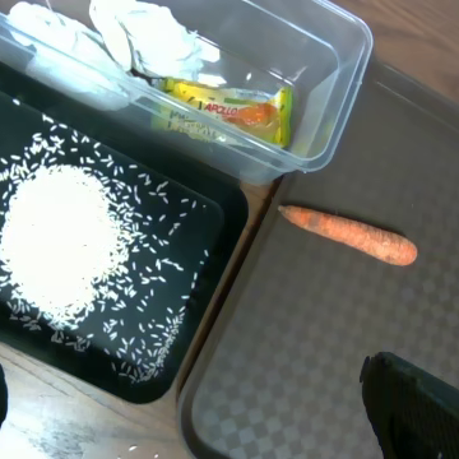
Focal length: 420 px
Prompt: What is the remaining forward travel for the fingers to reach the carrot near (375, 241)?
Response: I'd say 267 millimetres.

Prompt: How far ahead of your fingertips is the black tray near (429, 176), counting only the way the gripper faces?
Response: Around 328 millimetres to go.

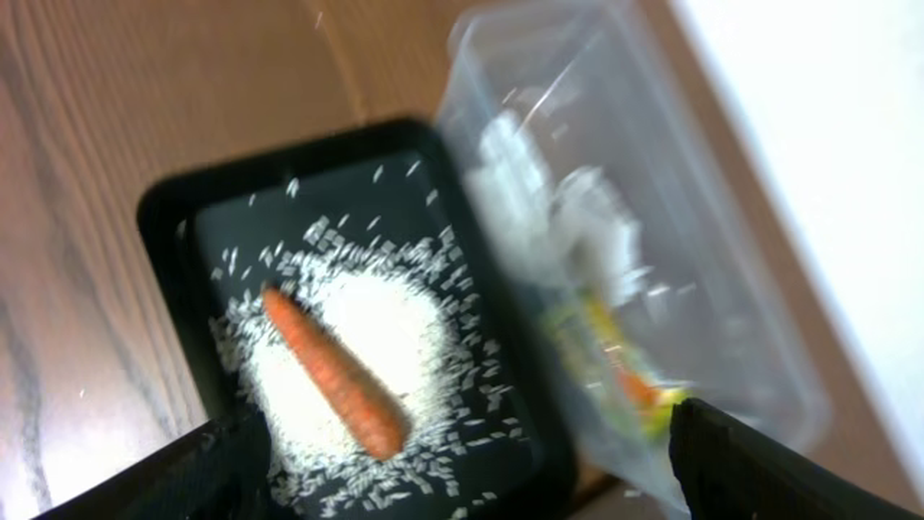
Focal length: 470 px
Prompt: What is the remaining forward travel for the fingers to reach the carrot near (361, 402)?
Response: I'd say 143 millimetres.

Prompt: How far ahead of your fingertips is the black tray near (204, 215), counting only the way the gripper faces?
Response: Around 207 millimetres to go.

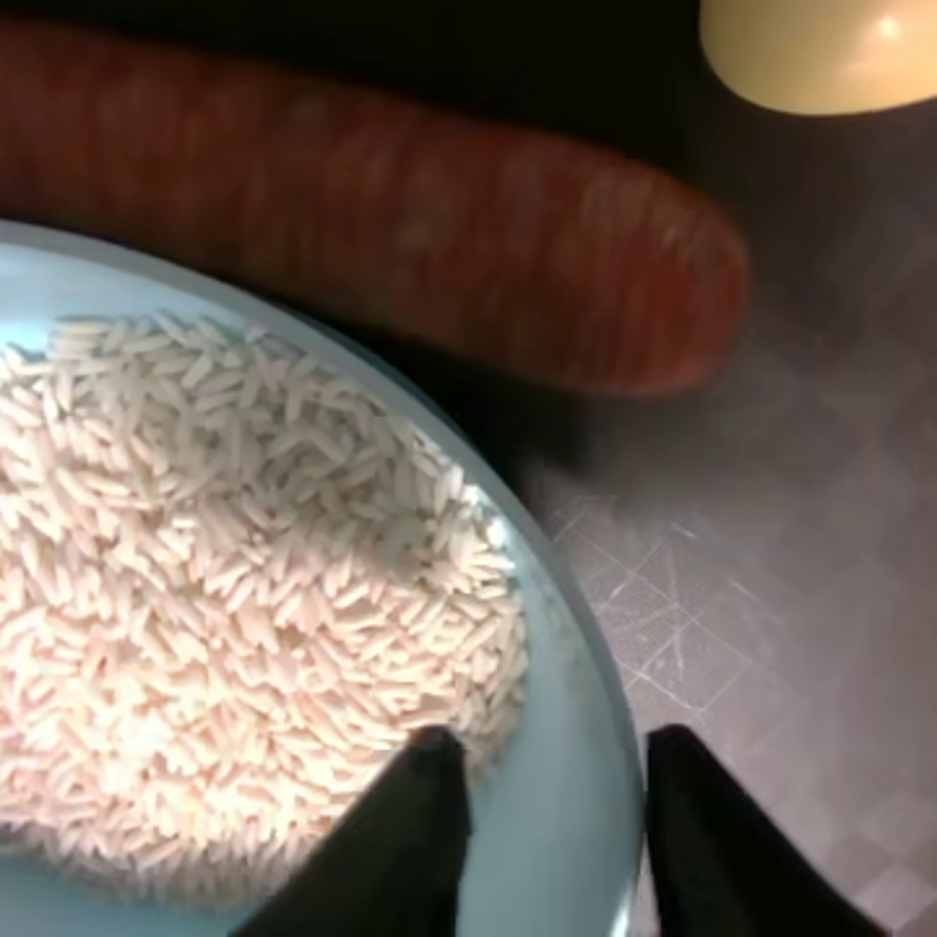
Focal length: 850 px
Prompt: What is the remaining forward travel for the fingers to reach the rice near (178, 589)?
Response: I'd say 29 millimetres.

